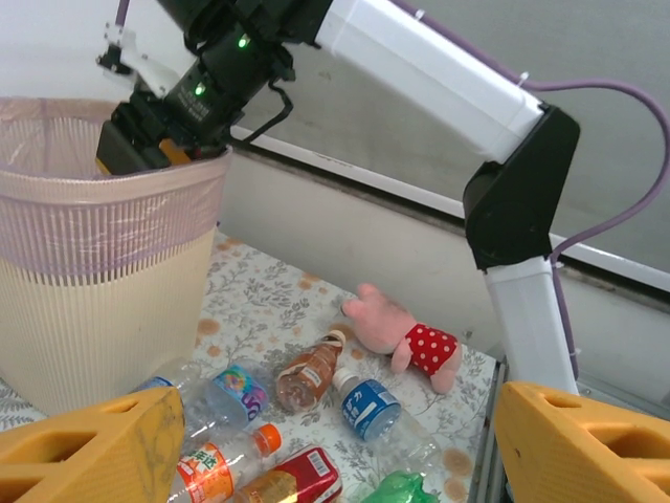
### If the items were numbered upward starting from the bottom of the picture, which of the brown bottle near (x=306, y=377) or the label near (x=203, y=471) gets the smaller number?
The label.

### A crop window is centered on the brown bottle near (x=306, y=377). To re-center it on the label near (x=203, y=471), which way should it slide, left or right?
Left.

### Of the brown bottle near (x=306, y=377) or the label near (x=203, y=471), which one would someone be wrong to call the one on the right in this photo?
The label.

